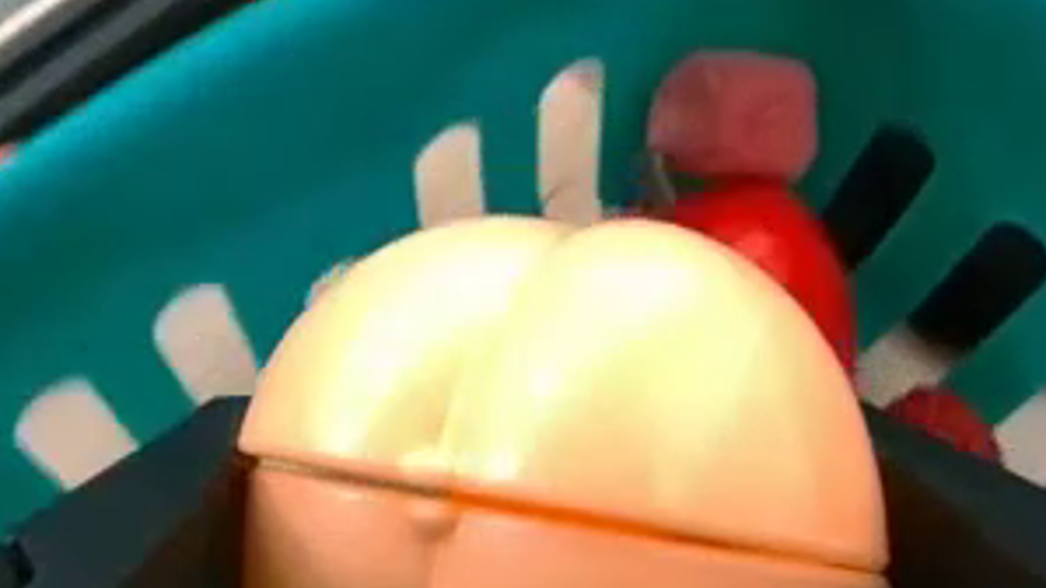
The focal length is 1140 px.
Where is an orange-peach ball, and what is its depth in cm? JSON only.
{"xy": [557, 533], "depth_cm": 7.5}
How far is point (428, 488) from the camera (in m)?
0.079
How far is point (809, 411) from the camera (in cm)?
8.1
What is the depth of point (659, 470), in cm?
7.6
